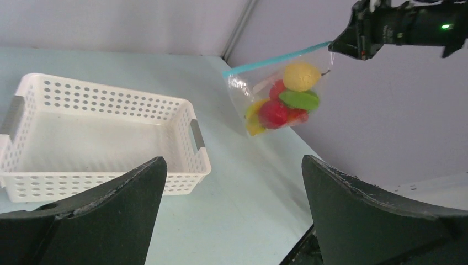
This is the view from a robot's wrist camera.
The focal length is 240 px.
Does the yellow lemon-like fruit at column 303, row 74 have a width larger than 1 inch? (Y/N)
Y.
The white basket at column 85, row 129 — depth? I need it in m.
Somewhere near 0.463 metres.
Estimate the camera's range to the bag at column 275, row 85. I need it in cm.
Somewhere near 54.3 centimetres.
